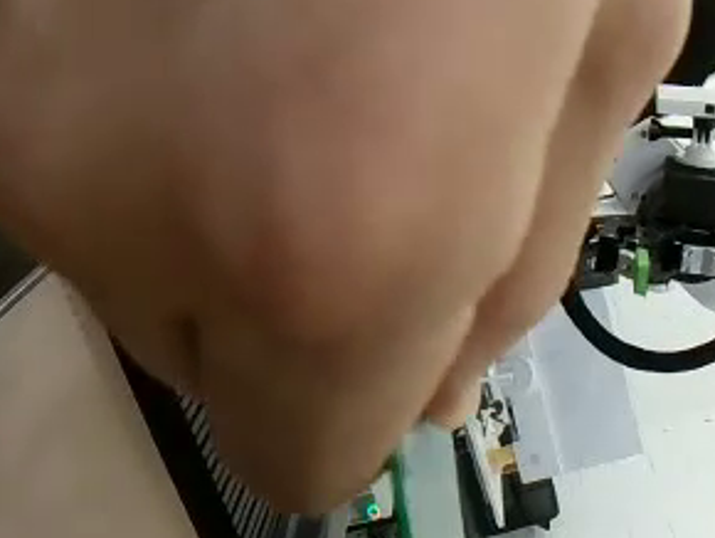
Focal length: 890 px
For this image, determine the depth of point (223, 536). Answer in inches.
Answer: ~19 inches
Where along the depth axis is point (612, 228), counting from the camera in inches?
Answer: ~25 inches
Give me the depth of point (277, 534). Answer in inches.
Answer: ~22 inches
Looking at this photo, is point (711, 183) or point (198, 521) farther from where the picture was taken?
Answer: point (711, 183)
